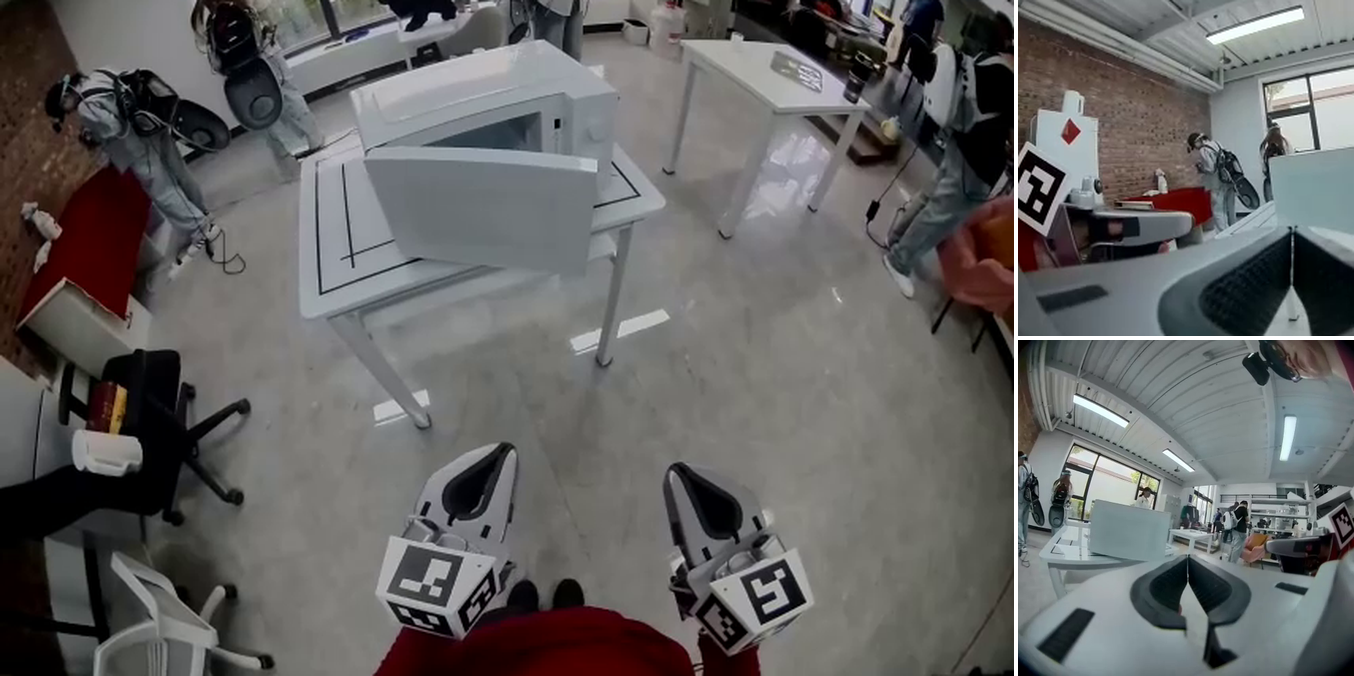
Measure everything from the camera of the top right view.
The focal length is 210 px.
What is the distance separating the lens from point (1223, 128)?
13.496 ft

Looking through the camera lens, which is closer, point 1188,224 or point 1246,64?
point 1188,224

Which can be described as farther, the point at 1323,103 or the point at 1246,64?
the point at 1246,64

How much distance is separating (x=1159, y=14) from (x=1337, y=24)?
8.081 ft

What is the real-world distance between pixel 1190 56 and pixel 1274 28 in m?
1.482

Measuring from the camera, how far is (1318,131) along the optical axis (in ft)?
10.125

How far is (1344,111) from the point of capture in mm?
2728

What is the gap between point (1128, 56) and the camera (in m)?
2.704

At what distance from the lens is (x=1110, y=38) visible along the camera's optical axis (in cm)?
232.1

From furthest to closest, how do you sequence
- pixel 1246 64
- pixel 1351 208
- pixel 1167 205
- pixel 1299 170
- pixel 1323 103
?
pixel 1246 64, pixel 1323 103, pixel 1167 205, pixel 1299 170, pixel 1351 208

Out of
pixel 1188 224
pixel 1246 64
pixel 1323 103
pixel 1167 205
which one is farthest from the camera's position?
pixel 1246 64

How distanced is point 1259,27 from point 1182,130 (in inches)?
84.59

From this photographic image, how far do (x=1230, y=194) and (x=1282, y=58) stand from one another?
2.493m

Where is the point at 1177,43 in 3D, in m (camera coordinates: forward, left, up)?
(2.969, 0.262, 1.794)

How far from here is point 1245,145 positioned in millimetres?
3839

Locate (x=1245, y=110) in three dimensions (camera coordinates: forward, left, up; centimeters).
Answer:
(378.7, -104.7, 107.2)

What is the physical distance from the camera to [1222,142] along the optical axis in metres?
4.156

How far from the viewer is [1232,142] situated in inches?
157.94

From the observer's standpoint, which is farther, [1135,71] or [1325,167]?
[1135,71]

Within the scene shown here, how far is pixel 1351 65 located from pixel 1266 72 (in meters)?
1.640

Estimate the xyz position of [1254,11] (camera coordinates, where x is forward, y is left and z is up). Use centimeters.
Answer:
(206.5, -66.3, 189.7)

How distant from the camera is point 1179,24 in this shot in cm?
223.5

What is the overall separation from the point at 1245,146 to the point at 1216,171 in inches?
58.00
